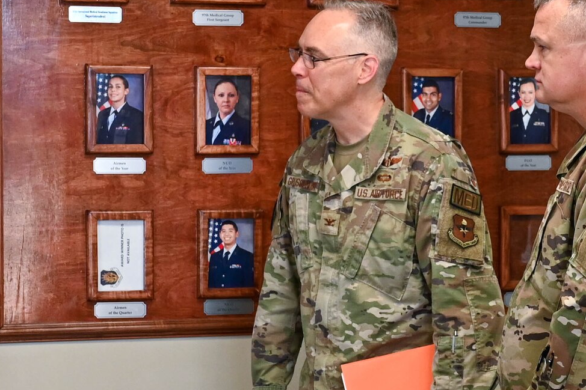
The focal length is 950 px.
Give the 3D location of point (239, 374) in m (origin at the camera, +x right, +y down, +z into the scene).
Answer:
(-0.16, 0.55, 2.93)

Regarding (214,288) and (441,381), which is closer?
(441,381)

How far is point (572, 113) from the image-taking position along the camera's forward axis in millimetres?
2129

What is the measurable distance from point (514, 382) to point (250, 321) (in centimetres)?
109

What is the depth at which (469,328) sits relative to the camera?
2.22 m

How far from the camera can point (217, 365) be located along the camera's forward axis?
2.92m

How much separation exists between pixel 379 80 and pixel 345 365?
711mm

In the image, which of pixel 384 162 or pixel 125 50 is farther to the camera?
pixel 125 50

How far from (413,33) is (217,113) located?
670 millimetres

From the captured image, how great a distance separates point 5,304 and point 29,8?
0.87m

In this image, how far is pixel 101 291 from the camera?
280 centimetres

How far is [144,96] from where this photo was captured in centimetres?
281

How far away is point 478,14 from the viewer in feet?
10.1

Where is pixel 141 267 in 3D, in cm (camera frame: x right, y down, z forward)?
(-45, 22, 282)

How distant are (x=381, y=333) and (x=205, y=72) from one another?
39.6 inches

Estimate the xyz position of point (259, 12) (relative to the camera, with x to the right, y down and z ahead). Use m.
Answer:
(-0.10, -0.55, 2.90)

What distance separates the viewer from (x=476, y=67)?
3.10m

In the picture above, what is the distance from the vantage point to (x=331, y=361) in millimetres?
2311

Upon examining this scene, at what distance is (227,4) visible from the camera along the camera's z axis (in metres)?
2.87

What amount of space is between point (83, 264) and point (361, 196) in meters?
0.93

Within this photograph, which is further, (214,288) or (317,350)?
(214,288)
